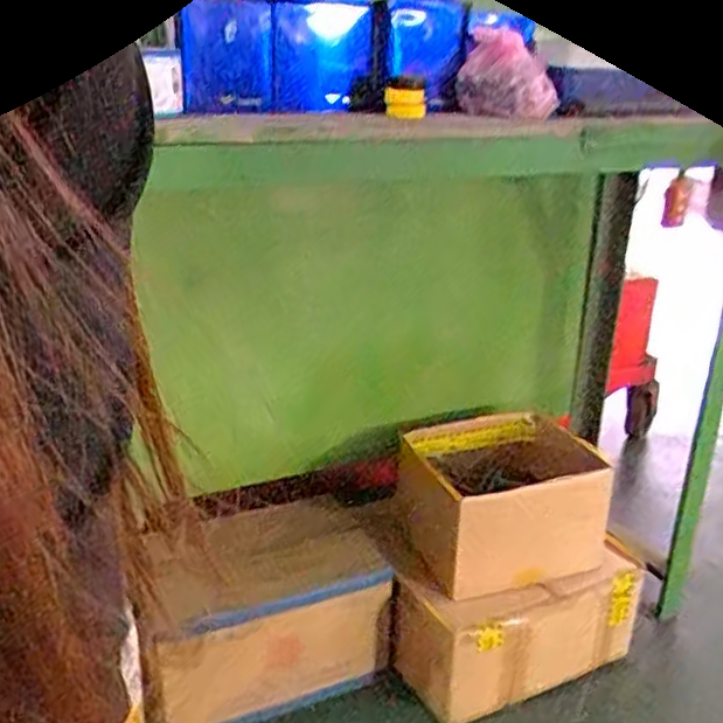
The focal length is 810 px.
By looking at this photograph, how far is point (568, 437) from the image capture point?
1.54 meters

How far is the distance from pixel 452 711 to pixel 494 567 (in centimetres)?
28.7

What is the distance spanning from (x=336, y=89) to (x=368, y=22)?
10.1 cm

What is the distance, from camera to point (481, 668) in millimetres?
1274

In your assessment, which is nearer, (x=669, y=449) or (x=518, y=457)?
(x=518, y=457)

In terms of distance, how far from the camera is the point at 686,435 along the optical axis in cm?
240.5

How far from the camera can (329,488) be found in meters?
1.54

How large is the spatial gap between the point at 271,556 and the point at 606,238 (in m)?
0.84

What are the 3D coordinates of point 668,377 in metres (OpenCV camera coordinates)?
(0.901, 0.048, 2.392)

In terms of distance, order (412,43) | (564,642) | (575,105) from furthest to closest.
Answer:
(564,642), (412,43), (575,105)

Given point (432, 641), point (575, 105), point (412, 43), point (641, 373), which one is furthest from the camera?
point (641, 373)

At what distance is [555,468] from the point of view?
5.034 feet

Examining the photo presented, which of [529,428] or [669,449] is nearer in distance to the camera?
[529,428]

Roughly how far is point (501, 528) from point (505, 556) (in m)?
0.05

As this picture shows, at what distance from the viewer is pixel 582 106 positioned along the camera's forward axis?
1.01 meters

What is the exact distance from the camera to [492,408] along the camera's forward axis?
1752mm

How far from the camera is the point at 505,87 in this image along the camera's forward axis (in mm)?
1083

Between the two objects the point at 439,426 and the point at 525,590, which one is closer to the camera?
the point at 525,590

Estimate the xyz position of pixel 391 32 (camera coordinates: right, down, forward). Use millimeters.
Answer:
(42, -460, 1136)

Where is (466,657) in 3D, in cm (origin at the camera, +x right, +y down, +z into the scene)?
(16.5, 46.5, 127.6)

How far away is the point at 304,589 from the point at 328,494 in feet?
0.59

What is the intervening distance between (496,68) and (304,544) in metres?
0.89

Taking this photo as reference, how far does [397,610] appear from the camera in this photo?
4.477ft
